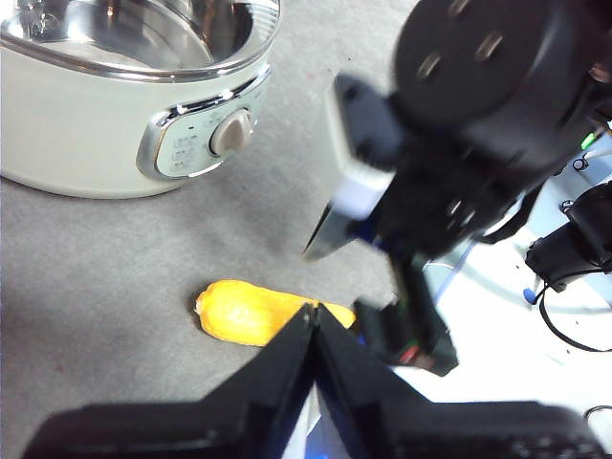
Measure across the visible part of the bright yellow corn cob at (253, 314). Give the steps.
Physical size ~ 4.2 cm
Edge pixels: (246, 345), (261, 288)
Apparent size = sqrt((261 - 246)**2 + (345 - 288)**2) = 59 px
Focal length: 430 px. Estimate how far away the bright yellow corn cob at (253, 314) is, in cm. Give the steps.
Depth = focal length * physical size / apparent size = 430 * 4.2 / 59 = 30.6 cm
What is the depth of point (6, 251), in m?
0.294
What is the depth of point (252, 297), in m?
0.321
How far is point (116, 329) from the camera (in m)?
0.299
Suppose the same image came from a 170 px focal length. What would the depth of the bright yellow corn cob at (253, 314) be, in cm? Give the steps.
Depth = focal length * physical size / apparent size = 170 * 4.2 / 59 = 12.1 cm
